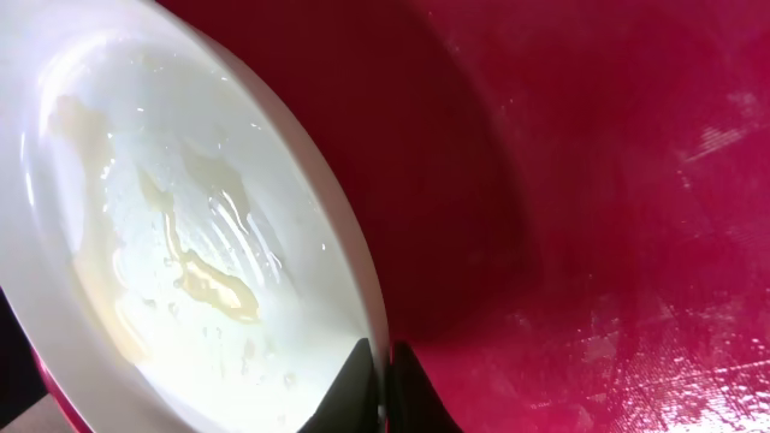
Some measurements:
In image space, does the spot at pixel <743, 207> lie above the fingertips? Yes.
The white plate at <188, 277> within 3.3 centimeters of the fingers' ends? No.
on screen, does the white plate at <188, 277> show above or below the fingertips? Above.
